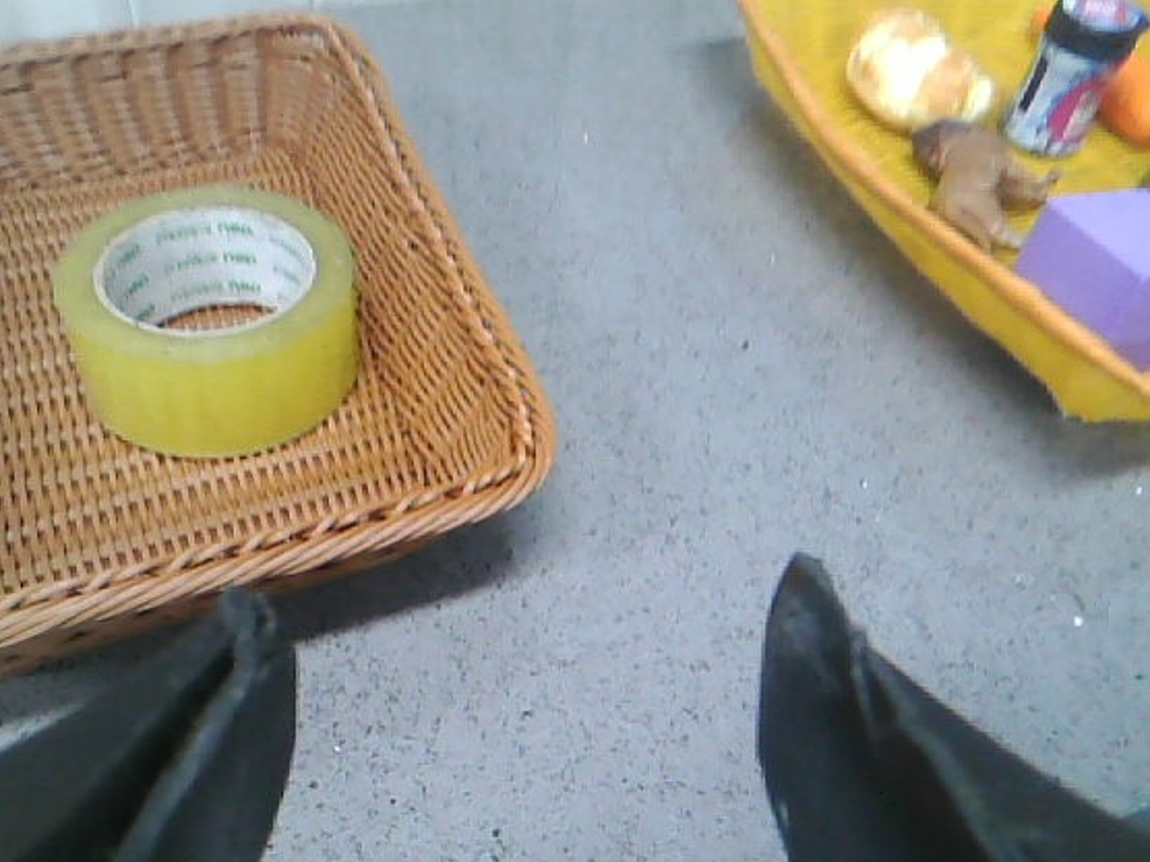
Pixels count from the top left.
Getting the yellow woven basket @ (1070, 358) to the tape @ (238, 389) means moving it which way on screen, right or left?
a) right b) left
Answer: b) left
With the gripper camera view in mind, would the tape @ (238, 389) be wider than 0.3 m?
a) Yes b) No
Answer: b) No
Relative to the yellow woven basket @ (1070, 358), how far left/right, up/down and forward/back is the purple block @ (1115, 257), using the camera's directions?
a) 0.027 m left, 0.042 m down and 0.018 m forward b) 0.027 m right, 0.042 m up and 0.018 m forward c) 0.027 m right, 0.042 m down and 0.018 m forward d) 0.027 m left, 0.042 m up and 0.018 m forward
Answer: b) 0.027 m right, 0.042 m up and 0.018 m forward
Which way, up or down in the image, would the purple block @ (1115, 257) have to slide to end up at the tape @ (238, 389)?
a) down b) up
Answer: a) down
